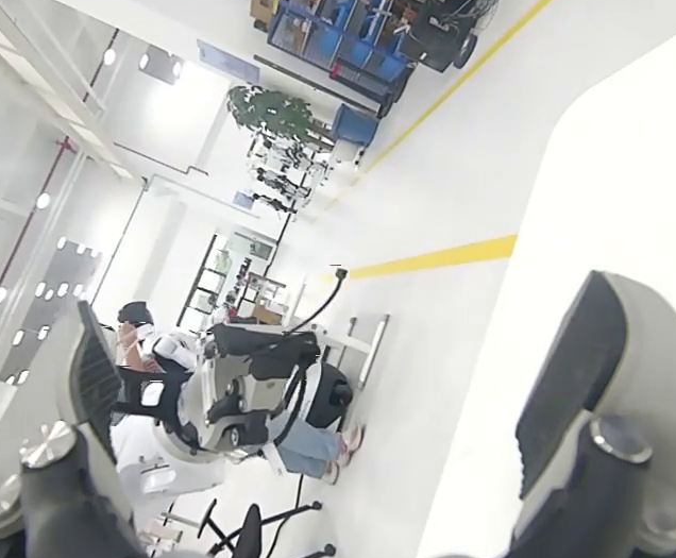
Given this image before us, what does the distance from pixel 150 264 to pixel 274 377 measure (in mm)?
6760

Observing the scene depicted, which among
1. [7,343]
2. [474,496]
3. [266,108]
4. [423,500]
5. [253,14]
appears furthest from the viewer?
[7,343]

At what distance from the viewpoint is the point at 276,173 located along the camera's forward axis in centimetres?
642.1

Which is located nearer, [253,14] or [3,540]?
[3,540]

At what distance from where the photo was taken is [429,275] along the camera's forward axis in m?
2.63

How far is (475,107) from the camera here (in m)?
2.93

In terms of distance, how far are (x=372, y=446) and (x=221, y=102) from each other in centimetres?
556.8

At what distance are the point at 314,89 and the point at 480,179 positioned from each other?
310.2 centimetres

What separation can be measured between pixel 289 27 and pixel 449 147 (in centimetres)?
250.0

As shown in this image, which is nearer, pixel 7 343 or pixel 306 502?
pixel 306 502

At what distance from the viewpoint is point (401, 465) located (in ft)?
6.95

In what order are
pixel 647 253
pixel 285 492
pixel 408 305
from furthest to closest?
pixel 285 492, pixel 408 305, pixel 647 253

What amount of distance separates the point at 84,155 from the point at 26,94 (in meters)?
1.11

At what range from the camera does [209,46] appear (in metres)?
4.68

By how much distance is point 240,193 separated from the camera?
21.488ft

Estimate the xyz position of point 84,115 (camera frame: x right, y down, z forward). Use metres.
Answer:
(-3.294, -2.122, 5.967)

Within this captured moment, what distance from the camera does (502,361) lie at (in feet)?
1.62

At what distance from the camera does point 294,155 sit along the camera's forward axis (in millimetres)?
6091

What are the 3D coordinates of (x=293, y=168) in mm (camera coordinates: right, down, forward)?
(-605, -1482, 6320)

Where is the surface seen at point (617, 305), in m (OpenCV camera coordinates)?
(0.045, 0.004, 0.078)

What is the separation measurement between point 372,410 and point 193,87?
5620 millimetres

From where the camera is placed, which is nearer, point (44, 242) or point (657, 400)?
point (657, 400)

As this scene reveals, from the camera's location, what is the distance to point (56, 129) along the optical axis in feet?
21.31
